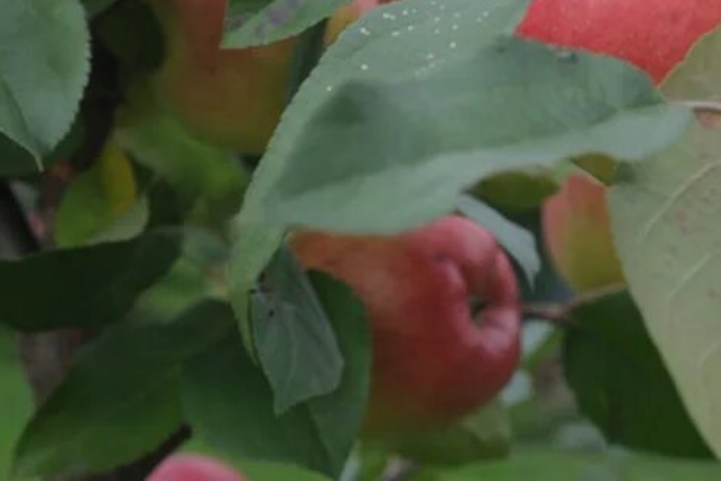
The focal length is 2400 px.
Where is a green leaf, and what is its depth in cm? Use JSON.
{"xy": [461, 131], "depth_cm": 41.0}
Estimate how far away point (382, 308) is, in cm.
69.1
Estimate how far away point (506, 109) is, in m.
0.417
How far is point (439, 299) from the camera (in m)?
0.701
